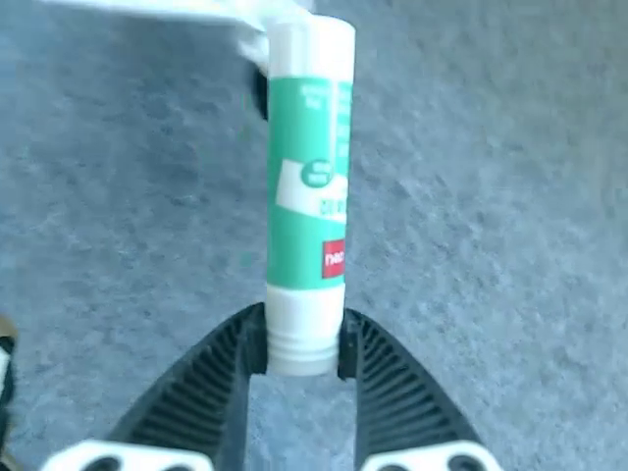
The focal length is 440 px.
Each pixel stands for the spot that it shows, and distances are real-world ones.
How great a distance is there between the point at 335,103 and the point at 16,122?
0.804 feet

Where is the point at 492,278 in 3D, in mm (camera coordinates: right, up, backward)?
(100, -26, -269)

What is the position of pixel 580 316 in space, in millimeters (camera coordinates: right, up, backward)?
(154, -49, -270)

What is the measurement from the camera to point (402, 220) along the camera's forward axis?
270 mm

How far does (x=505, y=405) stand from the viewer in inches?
10.19

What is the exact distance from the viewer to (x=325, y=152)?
0.109m

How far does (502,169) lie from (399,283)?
9.9cm

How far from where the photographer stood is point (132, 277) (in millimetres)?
255

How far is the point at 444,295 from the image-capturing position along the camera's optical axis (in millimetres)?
265

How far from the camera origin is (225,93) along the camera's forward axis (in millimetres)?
275

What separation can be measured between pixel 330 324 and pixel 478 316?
0.566 feet

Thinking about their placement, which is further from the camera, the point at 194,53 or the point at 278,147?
the point at 194,53

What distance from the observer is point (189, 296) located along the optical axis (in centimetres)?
25.6

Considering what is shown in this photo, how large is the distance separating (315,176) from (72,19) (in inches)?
10.11

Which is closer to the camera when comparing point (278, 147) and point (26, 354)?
point (278, 147)

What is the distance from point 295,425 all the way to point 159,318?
9.8cm

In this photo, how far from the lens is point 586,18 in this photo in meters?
0.303

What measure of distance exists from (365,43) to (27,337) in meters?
0.264

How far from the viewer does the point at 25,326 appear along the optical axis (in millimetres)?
246

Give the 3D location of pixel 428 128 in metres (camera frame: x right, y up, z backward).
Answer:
(0.064, 0.068, -0.280)

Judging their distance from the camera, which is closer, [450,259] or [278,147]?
[278,147]
